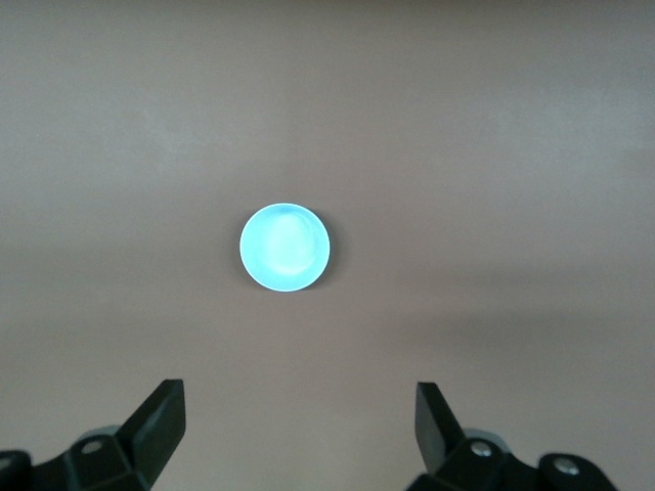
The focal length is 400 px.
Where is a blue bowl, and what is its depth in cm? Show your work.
Pixel: (285, 249)
Edges: (239, 248), (331, 248)
Size in the image = 331 - 239 = 92 px
Actual size ≈ 12.3 cm
Distance = focal length * actual size / size in the image = 400 * 12.3 / 92 = 53.5 cm
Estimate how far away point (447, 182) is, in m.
0.555
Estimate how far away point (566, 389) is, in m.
0.593
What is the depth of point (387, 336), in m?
0.587
